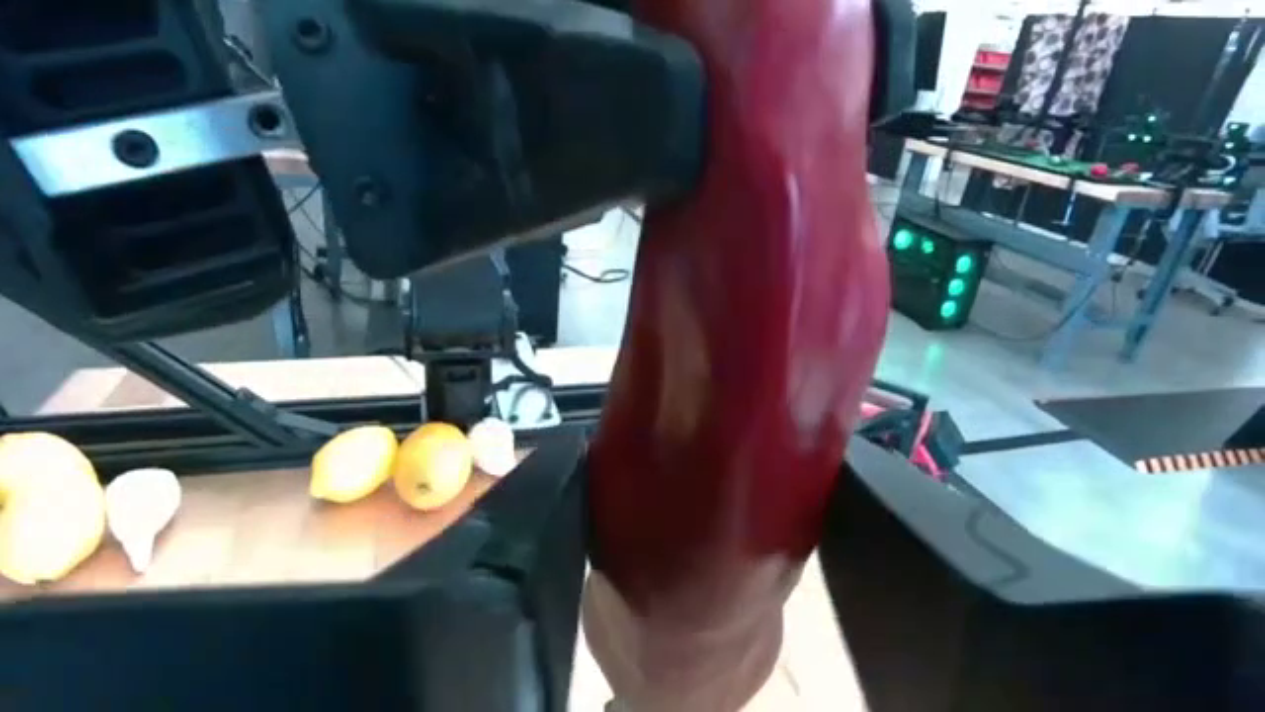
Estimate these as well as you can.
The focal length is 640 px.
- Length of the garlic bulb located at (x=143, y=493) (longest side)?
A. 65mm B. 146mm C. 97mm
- A. 65mm
